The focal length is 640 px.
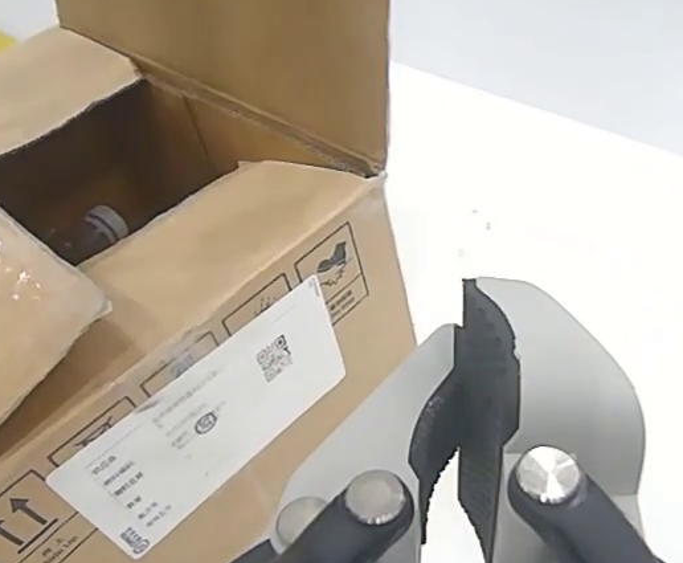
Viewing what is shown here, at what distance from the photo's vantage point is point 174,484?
0.928 feet

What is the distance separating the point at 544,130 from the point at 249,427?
389mm

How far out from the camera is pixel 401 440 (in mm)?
98

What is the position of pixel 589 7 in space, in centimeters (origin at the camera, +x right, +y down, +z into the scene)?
(75.3, -86.6, 194.6)

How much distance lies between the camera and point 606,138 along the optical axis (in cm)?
52.9

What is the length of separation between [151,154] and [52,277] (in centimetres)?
21.8

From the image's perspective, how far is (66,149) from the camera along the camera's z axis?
1.609ft

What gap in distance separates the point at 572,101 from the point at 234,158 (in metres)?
1.466

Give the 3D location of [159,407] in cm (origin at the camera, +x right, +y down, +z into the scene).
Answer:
(-7.2, 5.0, 25.9)

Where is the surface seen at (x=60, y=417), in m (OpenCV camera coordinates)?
(-0.097, 0.048, 0.233)

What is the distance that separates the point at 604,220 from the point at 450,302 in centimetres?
14.0

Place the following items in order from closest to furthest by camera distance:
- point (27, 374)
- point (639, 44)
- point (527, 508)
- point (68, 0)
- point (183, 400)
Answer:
1. point (527, 508)
2. point (27, 374)
3. point (183, 400)
4. point (68, 0)
5. point (639, 44)

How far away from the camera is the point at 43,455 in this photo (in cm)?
23.3

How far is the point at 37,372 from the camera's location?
229 mm

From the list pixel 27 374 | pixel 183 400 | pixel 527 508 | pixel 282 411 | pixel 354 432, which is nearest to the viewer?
pixel 527 508

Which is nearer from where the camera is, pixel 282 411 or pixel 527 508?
pixel 527 508

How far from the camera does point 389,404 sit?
10.7 cm

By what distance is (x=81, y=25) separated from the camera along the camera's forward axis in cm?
45.3

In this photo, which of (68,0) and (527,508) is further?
(68,0)

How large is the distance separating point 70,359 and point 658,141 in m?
1.527

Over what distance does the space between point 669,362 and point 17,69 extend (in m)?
0.437

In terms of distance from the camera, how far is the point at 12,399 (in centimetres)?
22.7

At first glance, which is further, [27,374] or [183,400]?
[183,400]
